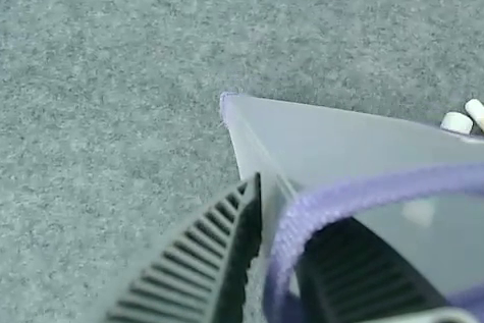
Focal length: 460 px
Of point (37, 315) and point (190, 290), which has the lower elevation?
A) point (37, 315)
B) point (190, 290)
A) point (37, 315)
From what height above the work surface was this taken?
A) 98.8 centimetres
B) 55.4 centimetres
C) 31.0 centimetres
C) 31.0 centimetres
